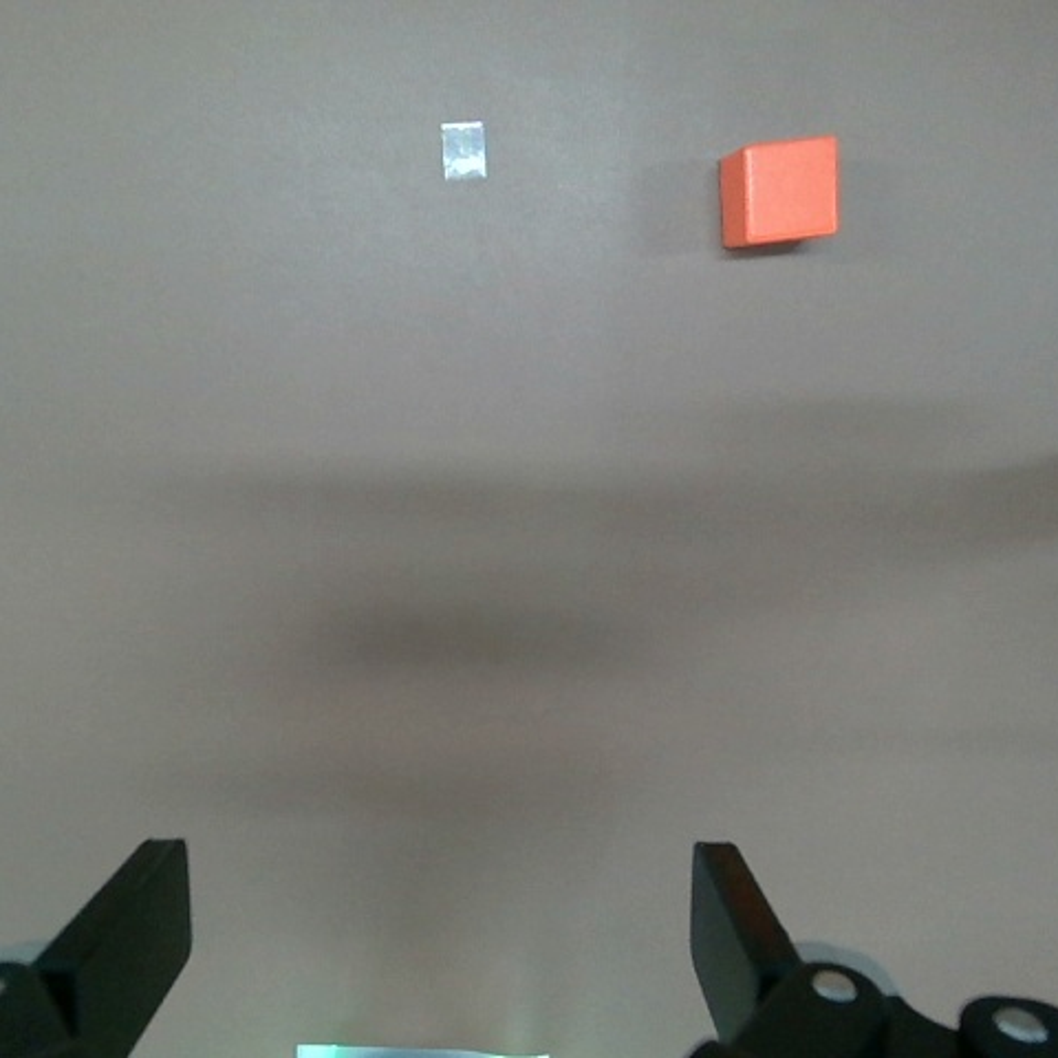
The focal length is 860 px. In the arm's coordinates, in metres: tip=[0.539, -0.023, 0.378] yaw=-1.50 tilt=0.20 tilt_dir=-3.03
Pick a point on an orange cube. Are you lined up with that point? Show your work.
Orange cube: pixel (776, 186)
Going straight down, the gripper lands at: (472, 461)
Offset right in the image ≈ 0.166 m
Offset up in the image ≈ 0.153 m
Image right, in the arm's axes = (cos(yaw), sin(yaw)) = (cos(-1.50), sin(-1.50)) = (0.071, -0.997)
Image up, in the arm's axes = (-sin(yaw), cos(yaw)) = (0.997, 0.071)
Move = offset right · image right + offset up · image up = 0.166 · (0.071, -0.997) + 0.153 · (0.997, 0.071) = (0.164, -0.155) m
New position = tip + move = (0.539, -0.023) + (0.164, -0.155) = (0.703, -0.178) m
Distance to move = √(0.164² + (-0.155)²) = 0.226 m
Lined up (within 0.02 m)? 0.226 ≥ 0.02, so no
